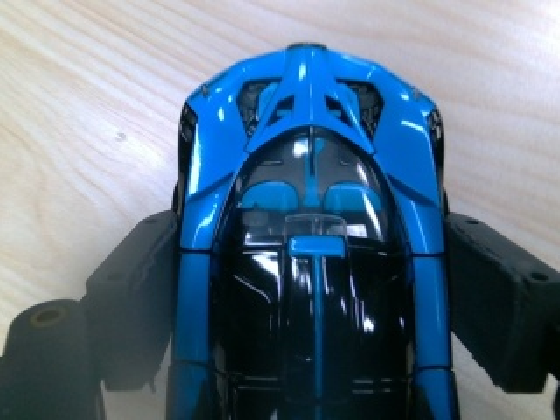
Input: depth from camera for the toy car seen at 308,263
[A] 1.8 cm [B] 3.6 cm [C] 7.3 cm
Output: [C] 7.3 cm
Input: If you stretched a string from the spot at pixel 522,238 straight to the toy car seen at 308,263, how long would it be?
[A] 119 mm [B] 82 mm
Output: [B] 82 mm
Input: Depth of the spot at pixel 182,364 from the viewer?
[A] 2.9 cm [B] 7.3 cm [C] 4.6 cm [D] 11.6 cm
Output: [B] 7.3 cm
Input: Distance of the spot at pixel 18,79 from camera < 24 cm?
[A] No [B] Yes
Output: [B] Yes
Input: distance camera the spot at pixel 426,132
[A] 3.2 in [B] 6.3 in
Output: [A] 3.2 in
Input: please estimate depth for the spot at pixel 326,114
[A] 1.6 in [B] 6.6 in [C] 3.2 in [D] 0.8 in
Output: [C] 3.2 in
